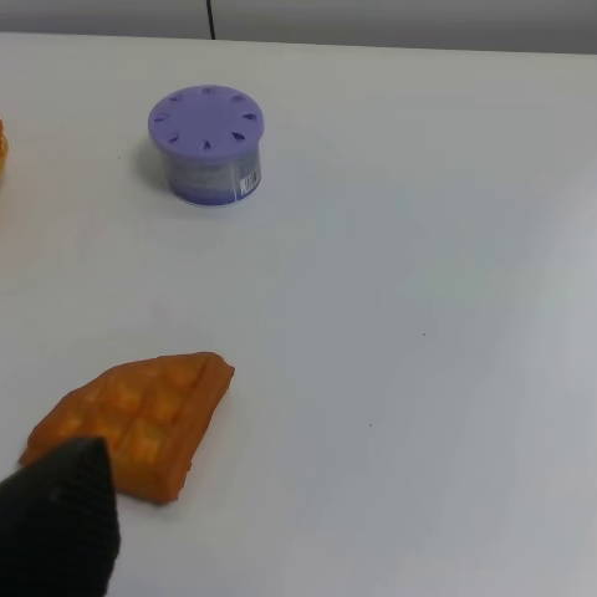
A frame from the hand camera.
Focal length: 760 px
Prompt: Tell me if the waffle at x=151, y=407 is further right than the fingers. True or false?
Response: False.

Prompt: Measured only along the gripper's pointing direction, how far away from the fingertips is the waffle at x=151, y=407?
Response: 25.4 centimeters.

